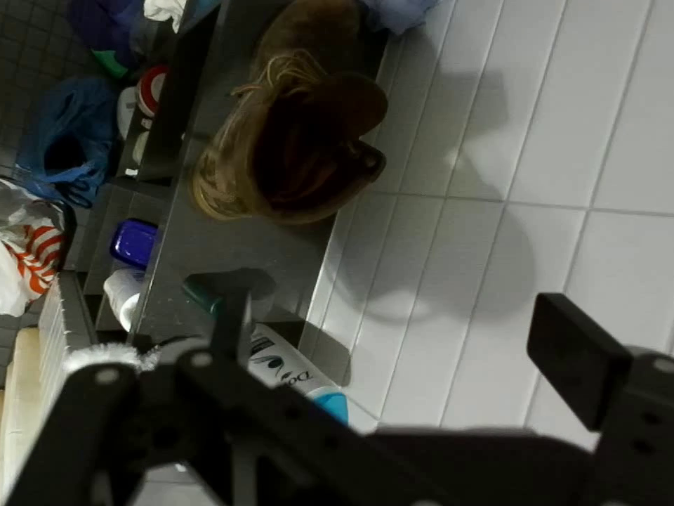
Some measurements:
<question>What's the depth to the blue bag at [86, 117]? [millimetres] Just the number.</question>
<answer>1086</answer>
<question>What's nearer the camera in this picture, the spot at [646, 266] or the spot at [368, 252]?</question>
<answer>spot at [646, 266]</answer>
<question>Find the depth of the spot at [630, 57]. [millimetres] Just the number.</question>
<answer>384</answer>
